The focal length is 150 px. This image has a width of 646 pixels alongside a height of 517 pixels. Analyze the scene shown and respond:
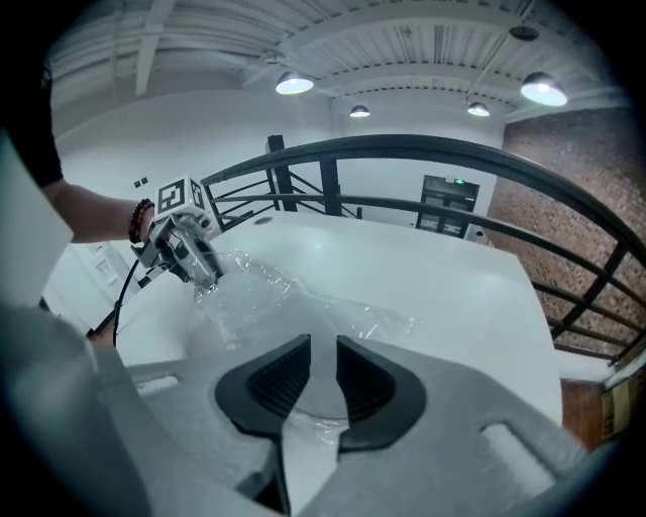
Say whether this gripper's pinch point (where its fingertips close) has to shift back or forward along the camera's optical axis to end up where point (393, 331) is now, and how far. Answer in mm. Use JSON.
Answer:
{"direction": "forward", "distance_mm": 50}

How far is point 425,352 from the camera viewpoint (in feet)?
0.42

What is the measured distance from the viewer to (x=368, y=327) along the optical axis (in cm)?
16.5

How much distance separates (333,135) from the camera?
446.2 centimetres

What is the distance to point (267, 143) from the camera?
5.707 ft

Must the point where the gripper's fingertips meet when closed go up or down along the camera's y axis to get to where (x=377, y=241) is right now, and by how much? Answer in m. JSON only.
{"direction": "up", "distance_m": 0.092}

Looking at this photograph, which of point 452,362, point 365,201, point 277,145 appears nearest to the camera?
point 452,362

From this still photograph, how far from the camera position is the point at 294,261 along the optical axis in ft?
0.94

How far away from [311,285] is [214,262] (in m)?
0.19

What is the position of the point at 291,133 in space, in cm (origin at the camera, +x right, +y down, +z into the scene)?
(-82.5, -322.2, 316.4)

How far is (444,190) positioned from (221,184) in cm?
649.4

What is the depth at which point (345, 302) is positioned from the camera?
0.648ft

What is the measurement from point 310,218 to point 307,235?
10.4 centimetres

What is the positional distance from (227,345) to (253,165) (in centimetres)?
90.6

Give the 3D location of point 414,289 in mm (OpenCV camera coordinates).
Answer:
(130, 41, 199)

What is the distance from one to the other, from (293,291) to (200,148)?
10.665ft

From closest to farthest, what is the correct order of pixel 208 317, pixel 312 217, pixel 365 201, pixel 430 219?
pixel 208 317, pixel 312 217, pixel 365 201, pixel 430 219

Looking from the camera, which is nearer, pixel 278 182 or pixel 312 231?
pixel 312 231

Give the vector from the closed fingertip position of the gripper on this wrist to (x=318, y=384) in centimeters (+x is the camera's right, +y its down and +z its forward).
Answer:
(0.2, 7.0, 2.2)

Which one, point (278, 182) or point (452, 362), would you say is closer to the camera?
point (452, 362)

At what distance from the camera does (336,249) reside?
298 millimetres

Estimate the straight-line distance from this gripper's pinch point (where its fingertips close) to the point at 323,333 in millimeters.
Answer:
67

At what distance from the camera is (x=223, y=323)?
7.25 inches

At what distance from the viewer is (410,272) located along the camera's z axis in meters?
0.23

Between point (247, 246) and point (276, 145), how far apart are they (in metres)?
2.16

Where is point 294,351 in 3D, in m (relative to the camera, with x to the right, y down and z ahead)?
(-0.018, 0.054, 0.082)

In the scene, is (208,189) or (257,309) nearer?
(257,309)
